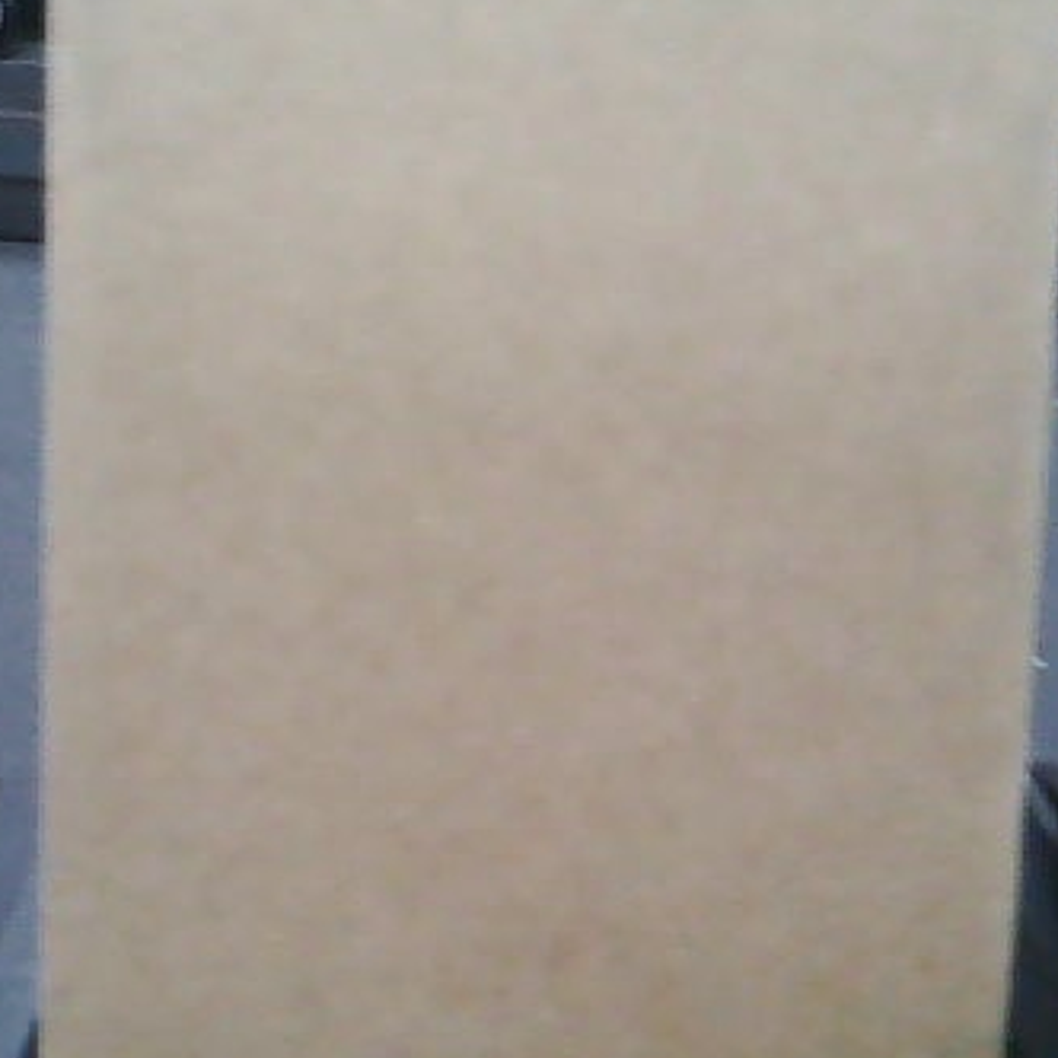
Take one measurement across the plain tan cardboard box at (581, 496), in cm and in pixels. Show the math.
Actual size ~ 5.2 cm
Edges: (46, 493), (1044, 500)
Apparent size = sqrt((1044 - 46)**2 + (500 - 493)**2) = 998 px
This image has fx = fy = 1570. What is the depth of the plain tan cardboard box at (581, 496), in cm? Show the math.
Depth = focal length * actual size / apparent size = 1570 * 5.2 / 998 = 8.2 cm
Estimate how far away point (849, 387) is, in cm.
7.6
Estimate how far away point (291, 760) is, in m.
0.08
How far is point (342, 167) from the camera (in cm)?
7.4
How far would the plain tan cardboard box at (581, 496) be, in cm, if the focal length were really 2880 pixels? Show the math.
Depth = focal length * actual size / apparent size = 2880 * 5.2 / 998 = 15.0 cm
